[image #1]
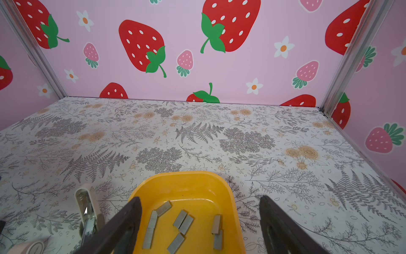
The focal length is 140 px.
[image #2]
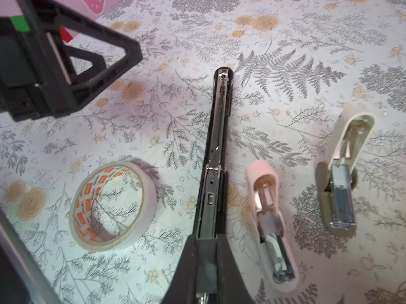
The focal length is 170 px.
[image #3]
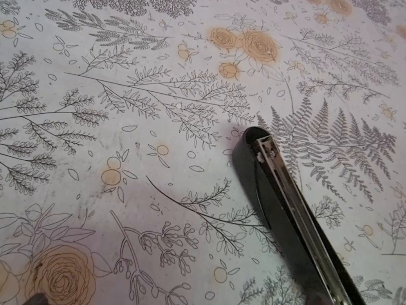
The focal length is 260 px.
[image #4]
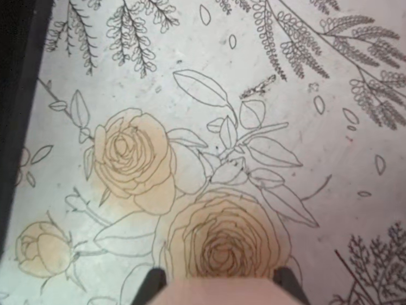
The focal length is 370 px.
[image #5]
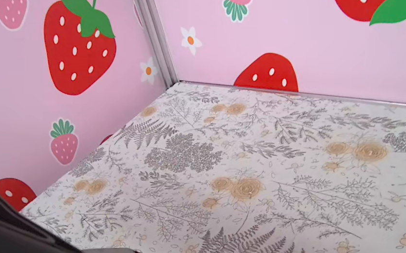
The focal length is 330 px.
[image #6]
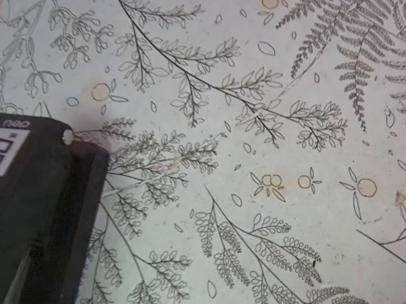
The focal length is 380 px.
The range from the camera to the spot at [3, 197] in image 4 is 126 millimetres.
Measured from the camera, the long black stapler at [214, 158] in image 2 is 187 millimetres away.
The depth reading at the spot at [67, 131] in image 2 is 277 millimetres.
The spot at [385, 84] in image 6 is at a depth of 167 millimetres.
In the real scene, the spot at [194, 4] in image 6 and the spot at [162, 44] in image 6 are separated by 27 millimetres, point to point.
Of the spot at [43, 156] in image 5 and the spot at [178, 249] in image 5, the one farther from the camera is the spot at [43, 156] in image 5.
